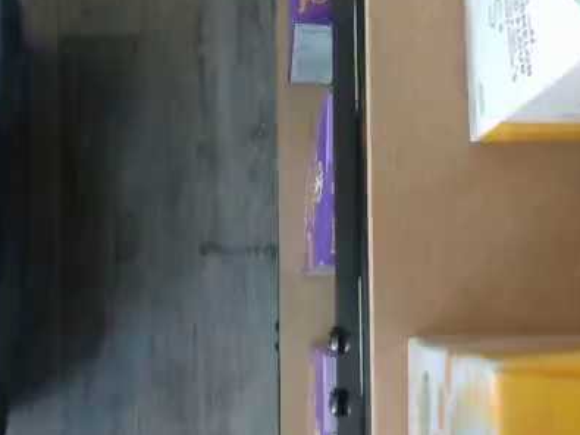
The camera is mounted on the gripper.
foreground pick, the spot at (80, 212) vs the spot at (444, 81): the spot at (444, 81)
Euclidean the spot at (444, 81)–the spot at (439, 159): 2 centimetres
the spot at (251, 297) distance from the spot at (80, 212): 21 centimetres
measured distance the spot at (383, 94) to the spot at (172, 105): 76 centimetres
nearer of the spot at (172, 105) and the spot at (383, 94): the spot at (383, 94)
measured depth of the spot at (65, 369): 96 centimetres
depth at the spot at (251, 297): 97 centimetres
